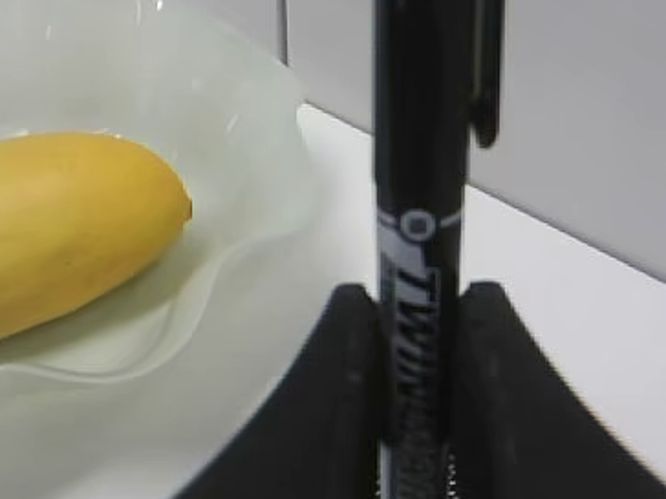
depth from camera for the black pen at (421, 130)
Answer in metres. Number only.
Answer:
0.092
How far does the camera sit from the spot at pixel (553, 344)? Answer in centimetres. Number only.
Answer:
31.6
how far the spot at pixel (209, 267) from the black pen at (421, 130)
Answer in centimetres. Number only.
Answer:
18.8
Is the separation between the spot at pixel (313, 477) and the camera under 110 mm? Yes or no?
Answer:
Yes
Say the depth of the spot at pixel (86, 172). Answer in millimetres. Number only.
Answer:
305
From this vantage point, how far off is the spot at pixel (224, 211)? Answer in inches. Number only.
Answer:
13.6
